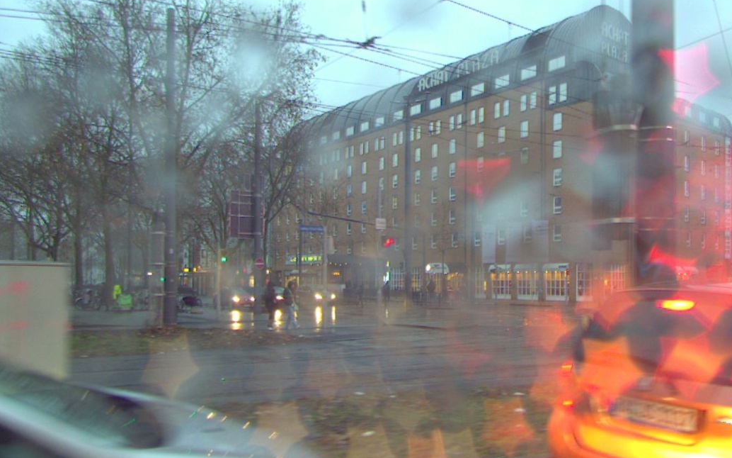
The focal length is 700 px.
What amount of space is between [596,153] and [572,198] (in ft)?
1.63

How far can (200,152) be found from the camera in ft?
129

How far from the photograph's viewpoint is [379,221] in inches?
883

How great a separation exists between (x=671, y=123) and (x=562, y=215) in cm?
141

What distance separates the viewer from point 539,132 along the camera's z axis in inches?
2931

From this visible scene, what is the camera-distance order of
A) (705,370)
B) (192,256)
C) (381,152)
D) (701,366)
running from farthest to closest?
(192,256)
(381,152)
(701,366)
(705,370)

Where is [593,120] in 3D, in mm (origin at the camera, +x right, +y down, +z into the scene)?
(2386, -1081, 7488)

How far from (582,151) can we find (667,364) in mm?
4230

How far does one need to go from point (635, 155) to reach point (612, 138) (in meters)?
0.33

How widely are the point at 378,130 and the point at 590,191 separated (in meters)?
15.0

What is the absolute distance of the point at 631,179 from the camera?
24.1 ft

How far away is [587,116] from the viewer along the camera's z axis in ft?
24.4

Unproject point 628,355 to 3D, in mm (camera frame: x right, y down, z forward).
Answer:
(1379, 641, 3680)

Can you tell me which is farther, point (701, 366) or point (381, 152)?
point (381, 152)

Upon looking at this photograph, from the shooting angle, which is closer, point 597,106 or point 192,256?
point 597,106

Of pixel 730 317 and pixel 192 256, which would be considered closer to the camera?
pixel 730 317

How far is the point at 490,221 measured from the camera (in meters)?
73.9

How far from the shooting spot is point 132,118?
116ft

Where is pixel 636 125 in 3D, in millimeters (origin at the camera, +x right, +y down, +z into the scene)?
(2807, -1034, 7432)

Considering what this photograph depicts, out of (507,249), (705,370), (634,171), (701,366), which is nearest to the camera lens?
(705,370)

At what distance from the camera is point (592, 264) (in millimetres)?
7317

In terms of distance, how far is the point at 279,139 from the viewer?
1618 inches

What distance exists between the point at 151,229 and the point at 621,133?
54.5 ft
